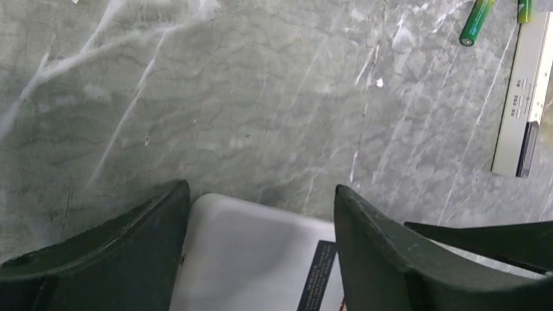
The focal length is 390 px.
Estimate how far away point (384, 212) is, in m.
0.253
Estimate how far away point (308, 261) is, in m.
0.181
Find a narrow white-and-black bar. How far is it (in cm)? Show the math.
Position in the image: (527, 92)
Edges: (512, 175), (540, 12)
Apparent size = √((540 − 512)² + (175 − 12)²) = 165 px
Real size ≈ 14.9 cm
Depth = focal length × real size / apparent size = 390 × 14.9 / 165 = 35.2 cm
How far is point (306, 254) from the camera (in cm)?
18.0
